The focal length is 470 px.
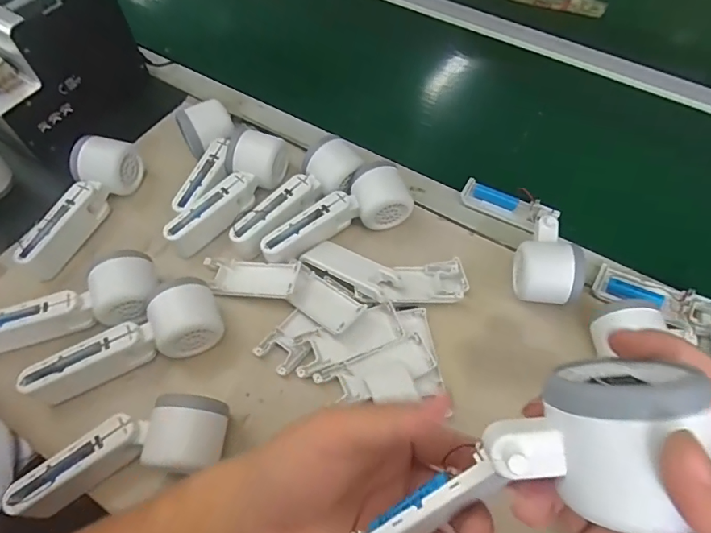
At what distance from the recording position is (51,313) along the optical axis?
1.383ft

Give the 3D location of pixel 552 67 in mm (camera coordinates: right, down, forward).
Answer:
(293, -297, 702)

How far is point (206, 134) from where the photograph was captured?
53.7 cm

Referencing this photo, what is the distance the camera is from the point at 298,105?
677 millimetres

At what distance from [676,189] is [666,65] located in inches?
18.74

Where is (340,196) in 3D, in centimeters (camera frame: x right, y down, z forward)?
(-1.5, -7.2, 48.7)

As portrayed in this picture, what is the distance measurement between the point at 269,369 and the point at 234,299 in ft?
0.264

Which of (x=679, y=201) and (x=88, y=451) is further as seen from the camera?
(x=679, y=201)

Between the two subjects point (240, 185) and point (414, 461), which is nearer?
point (414, 461)

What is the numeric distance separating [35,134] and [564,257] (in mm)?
586

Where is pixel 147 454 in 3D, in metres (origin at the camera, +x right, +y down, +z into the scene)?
(-0.158, 0.143, 0.358)

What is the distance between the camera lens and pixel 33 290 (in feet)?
1.623

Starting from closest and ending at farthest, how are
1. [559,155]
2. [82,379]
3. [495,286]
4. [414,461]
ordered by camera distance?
[414,461]
[82,379]
[495,286]
[559,155]

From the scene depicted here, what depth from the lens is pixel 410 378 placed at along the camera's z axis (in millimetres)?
415

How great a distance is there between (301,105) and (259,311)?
35.3 centimetres

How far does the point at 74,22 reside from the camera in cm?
51.9

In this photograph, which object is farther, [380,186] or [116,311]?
[380,186]

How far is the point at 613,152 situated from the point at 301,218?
0.503m

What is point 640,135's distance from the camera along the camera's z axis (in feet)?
2.215

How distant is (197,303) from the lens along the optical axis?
41.5cm

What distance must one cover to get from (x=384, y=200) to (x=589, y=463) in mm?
337

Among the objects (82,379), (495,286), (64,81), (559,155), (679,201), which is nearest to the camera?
(82,379)

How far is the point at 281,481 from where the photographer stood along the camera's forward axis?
0.747 ft
